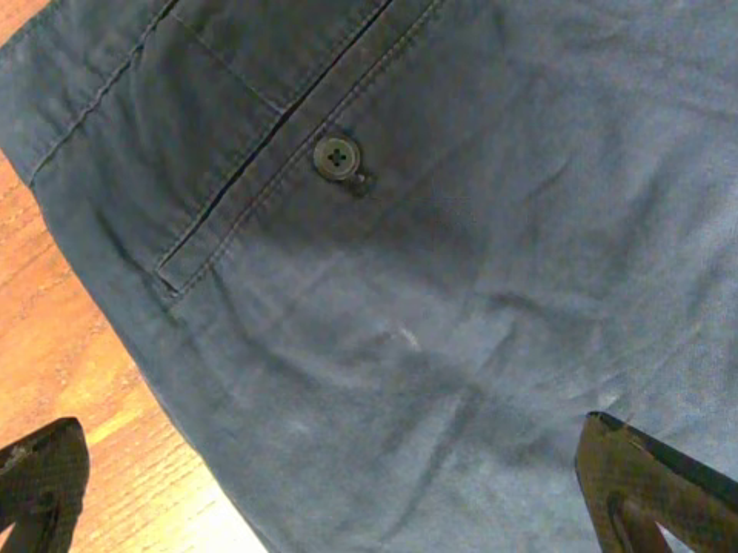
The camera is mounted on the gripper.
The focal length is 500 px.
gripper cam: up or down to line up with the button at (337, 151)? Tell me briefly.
Up from the camera's view.
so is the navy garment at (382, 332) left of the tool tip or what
No.
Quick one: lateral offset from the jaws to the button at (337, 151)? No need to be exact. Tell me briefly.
From here, 3 mm right.
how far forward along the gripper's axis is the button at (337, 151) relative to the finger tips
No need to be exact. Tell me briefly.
Something like 95 mm.
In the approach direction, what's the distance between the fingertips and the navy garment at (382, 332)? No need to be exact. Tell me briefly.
72 mm along the approach axis.
